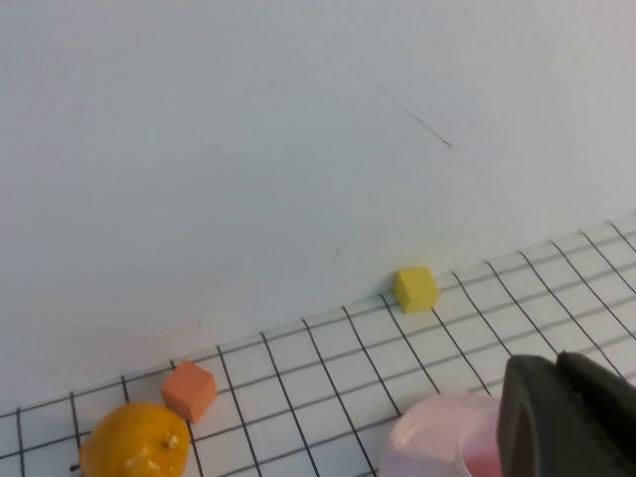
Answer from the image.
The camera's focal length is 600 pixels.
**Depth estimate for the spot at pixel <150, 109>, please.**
16.1 inches

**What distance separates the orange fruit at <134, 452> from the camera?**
19.0 inches

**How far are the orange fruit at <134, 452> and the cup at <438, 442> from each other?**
10.8 inches

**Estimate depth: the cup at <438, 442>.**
22.5 inches

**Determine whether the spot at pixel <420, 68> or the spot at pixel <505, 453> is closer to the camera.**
the spot at pixel <505, 453>

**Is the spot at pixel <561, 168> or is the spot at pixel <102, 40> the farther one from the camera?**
the spot at pixel <561, 168>

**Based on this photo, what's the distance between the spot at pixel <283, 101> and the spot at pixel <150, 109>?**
3.9 inches

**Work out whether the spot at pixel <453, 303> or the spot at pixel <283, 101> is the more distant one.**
the spot at pixel <453, 303>

